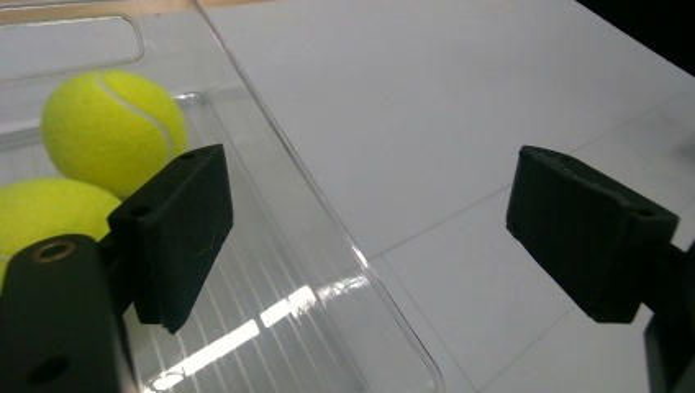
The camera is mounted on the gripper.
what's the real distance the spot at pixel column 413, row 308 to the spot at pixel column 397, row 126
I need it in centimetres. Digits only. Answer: 15.4
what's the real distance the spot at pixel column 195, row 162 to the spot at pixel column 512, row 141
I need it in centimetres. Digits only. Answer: 30.0
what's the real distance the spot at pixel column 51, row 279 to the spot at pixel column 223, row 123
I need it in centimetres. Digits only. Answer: 21.8
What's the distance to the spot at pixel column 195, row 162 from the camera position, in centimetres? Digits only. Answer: 8.9
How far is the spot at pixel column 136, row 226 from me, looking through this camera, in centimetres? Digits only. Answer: 6.6
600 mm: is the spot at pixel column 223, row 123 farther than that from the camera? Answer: no
